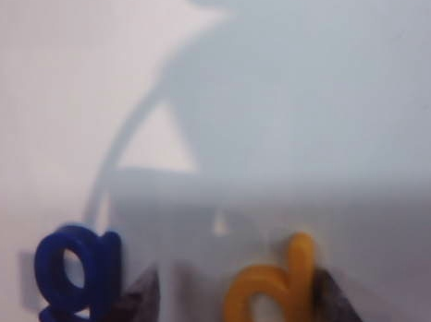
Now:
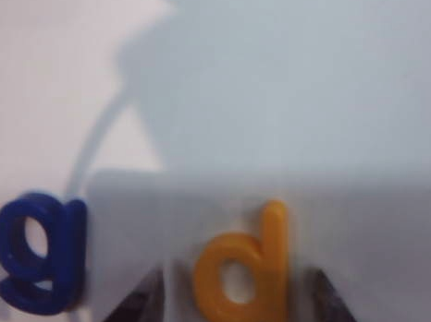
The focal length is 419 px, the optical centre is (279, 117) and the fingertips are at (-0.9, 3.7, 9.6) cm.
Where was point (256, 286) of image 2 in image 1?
[285, 318]
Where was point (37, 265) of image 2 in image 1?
[74, 294]
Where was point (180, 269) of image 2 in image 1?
[211, 298]
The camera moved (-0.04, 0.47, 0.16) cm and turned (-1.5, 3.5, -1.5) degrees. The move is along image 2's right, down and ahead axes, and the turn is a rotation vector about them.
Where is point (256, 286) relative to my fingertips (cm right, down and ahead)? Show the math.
Same point in image 1: (285, 318)
Lens distortion: small
With the camera's turn undone = (285, 318) rotated by (1.5, -3.5, 1.5) degrees = (254, 305)
Shift in y = 305 - 286 = 19 px
Pixels from centre = 305 - 117 = 188 px
Depth = (focal length * move down - pixels from centre * move ahead) / shift = (419 * 0.47 - 188 * 0.16) / 19 = (196.93 - 30.08) / 19 = 166.85 / 19 = 8.8 cm
Right of the camera = (x - centre x) * depth / focal length = (256 - 279) * 8.8 / 419 = -0.5 cm
Down from the camera = (y - centre y) * depth / focal length = (286 - 117) * 8.8 / 419 = 3.5 cm
From the fingertips = (right, down, depth) - fingertips = (-0.5, 3.5, 8.8) - (-0.9, 3.7, 9.6) = (0.4, -0.2, -0.8) cm
Between the fingers? yes
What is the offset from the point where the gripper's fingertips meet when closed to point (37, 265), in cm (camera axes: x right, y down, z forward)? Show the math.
Same point in image 1: (74, 294)
Lens distortion: small
With the camera's turn undone = (74, 294) rotated by (1.5, -3.5, 1.5) degrees = (39, 281)
Shift in y = 281 - 265 = 16 px
Pixels from centre = 281 - 117 = 164 px
Depth = (focal length * move down - pixels from centre * move ahead) / shift = (419 * 0.47 - 164 * 0.16) / 16 = (196.93 - 26.24) / 16 = 170.69 / 16 = 10.7 cm
Right of the camera = (x - centre x) * depth / focal length = (37 - 279) * 10.7 / 419 = -6.2 cm
Down from the camera = (y - centre y) * depth / focal length = (265 - 117) * 10.7 / 419 = 3.8 cm
From the fingertips = (right, down, depth) - fingertips = (-6.2, 3.8, 10.7) - (-0.9, 3.7, 9.6) = (-5.3, 0.1, 1.1) cm
Between the fingers? no
